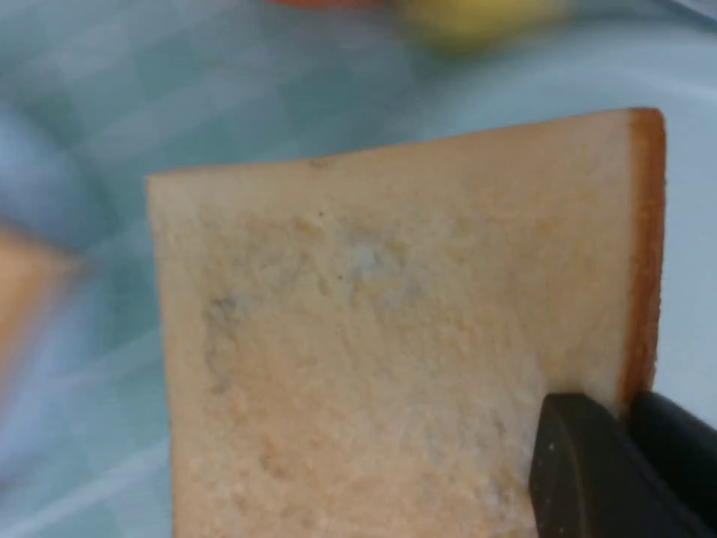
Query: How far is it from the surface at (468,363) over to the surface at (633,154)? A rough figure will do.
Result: Around 5 centimeters.
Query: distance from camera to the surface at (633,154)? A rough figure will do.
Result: Around 12 centimeters.
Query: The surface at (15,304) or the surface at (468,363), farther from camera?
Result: The surface at (15,304).
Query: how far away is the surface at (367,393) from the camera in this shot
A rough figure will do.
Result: Around 14 centimeters.
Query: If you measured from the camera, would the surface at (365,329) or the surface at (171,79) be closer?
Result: The surface at (365,329).
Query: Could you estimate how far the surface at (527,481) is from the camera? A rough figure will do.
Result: Around 12 centimeters.
